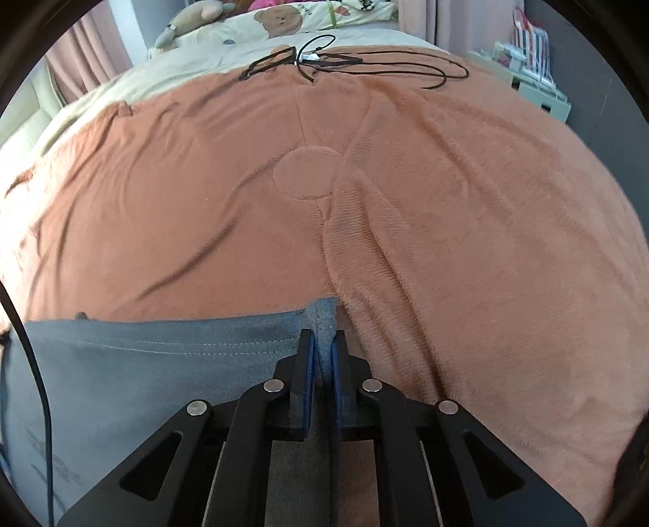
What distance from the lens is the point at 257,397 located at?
2.79 inches

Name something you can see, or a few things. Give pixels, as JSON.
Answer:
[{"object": "black cord", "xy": [42, 388]}, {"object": "white nightstand", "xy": [539, 93]}, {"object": "bear-print pillow", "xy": [283, 18]}, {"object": "orange blanket", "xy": [446, 243]}, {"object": "stuffed toy", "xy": [194, 16]}]

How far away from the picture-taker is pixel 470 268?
0.471ft

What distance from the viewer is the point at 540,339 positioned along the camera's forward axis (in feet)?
0.388

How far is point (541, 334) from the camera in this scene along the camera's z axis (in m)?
0.119

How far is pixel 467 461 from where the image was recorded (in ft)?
0.141

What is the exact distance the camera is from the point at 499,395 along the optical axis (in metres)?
0.112
